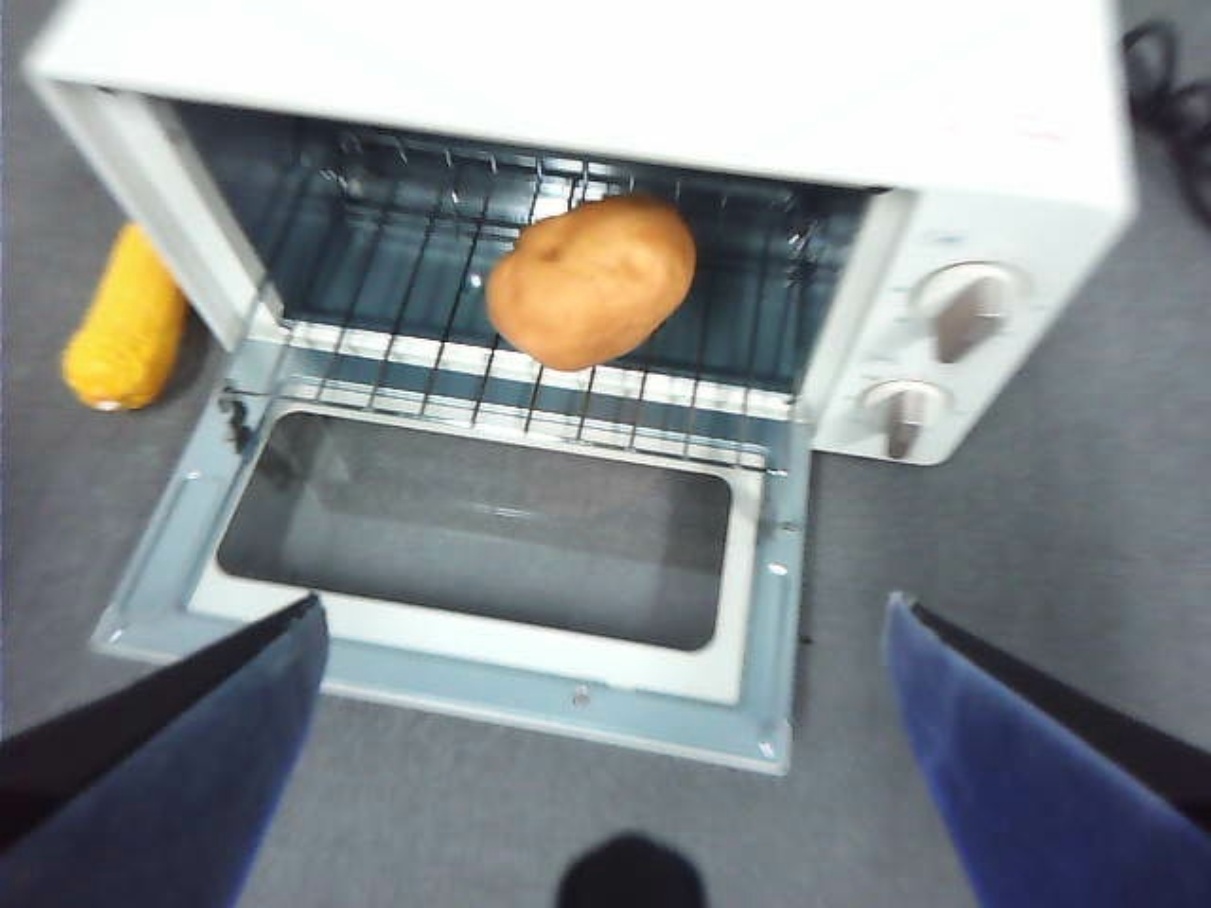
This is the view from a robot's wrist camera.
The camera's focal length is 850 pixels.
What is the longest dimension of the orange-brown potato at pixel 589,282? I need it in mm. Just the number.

90

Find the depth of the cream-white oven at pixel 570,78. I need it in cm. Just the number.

28.0

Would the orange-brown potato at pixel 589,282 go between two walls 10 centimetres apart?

Yes.

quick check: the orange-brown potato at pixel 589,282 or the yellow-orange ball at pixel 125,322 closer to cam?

orange-brown potato

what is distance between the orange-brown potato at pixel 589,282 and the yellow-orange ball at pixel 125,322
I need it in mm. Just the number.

257

